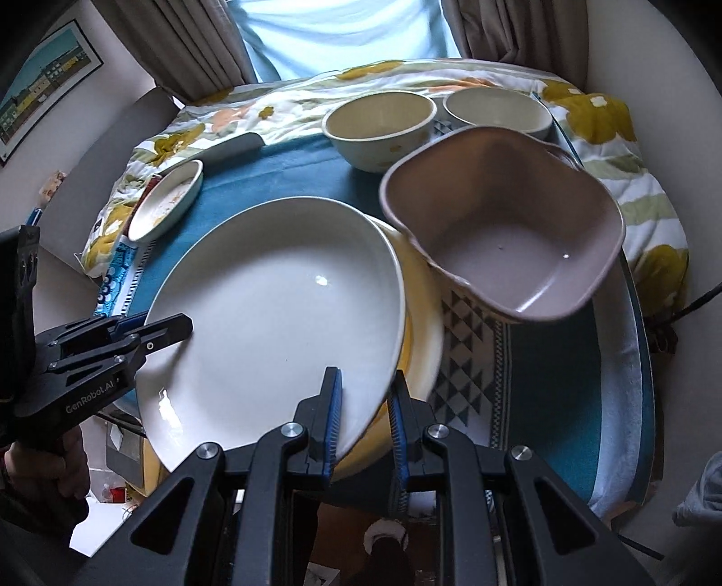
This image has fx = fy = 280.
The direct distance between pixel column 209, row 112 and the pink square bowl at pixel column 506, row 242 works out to 144.0 cm.
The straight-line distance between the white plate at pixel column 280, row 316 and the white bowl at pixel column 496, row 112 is 30.2 cm.
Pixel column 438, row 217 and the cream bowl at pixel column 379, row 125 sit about 15.5 cm from each other.
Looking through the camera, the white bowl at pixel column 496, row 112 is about 22.2 cm away.
